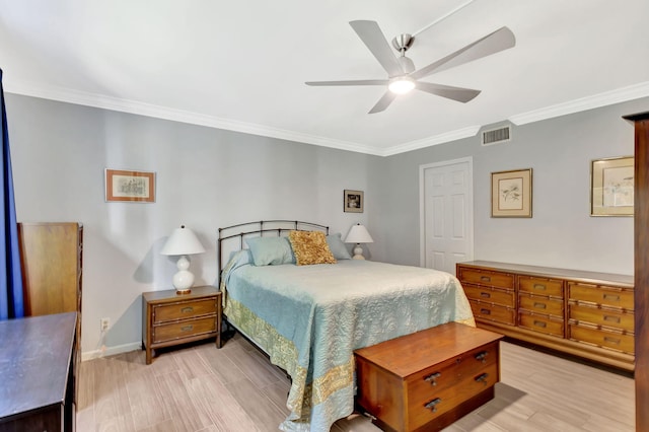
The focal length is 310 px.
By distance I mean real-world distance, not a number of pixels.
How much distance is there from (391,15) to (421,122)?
2193mm

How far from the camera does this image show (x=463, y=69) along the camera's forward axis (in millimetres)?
2467

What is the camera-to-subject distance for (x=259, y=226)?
3986 millimetres

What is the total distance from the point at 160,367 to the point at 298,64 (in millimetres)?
2845

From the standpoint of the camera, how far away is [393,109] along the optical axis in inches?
133

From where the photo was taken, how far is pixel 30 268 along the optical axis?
7.01 feet

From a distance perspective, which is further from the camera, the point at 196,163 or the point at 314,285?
the point at 196,163

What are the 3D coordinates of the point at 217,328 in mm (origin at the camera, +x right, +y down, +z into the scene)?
(-1093, 1144, 3205)

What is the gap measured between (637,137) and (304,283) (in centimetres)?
202

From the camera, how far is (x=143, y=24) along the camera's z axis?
190 cm

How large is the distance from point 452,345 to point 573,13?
216cm

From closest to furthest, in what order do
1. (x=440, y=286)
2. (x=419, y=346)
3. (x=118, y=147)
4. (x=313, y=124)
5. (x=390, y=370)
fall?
(x=390, y=370), (x=419, y=346), (x=440, y=286), (x=118, y=147), (x=313, y=124)

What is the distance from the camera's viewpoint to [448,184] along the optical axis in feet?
14.5

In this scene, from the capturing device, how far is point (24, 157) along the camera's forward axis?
2725mm

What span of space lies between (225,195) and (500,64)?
300cm

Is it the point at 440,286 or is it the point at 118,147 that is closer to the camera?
the point at 440,286

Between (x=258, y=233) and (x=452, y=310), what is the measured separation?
94.2 inches

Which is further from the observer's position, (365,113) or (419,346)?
(365,113)

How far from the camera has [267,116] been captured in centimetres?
357

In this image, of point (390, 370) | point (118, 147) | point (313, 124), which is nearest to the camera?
point (390, 370)

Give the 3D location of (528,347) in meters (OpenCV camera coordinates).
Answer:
(2.13, 1.37, 3.28)

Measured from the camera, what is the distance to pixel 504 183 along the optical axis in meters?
3.79

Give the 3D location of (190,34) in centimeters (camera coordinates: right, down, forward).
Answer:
(-86, -116, 201)
